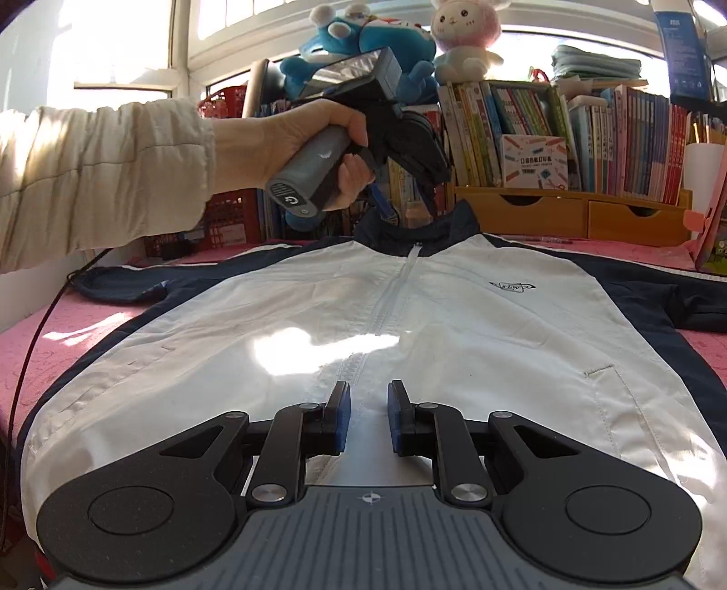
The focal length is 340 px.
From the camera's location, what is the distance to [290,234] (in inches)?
24.88

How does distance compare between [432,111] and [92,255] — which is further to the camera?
[92,255]

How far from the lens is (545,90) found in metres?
0.482

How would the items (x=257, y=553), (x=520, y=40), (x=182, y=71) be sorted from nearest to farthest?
1. (x=257, y=553)
2. (x=520, y=40)
3. (x=182, y=71)

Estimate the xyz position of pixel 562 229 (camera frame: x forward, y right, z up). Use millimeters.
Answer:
(508, 328, 144)

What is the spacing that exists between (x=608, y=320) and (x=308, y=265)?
1.022 feet

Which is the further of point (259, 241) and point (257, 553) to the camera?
point (259, 241)

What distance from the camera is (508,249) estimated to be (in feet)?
1.238

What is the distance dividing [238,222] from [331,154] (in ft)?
1.633

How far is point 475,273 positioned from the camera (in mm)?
322

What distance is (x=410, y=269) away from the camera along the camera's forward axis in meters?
0.346

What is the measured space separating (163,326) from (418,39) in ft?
2.026

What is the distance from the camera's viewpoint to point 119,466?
5.3 centimetres

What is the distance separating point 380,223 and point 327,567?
0.492 meters

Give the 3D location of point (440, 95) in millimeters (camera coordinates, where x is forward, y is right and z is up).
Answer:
(541, 131, 412)

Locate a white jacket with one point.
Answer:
(454, 326)

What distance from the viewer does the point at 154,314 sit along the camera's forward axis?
267 millimetres

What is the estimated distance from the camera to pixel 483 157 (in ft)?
1.858

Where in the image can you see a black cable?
[32, 345]
